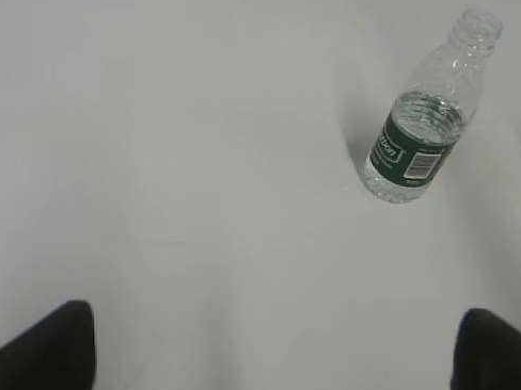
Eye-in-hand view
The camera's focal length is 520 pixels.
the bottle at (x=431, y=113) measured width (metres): 0.051
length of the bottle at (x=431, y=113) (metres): 0.166
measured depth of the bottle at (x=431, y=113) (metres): 0.389
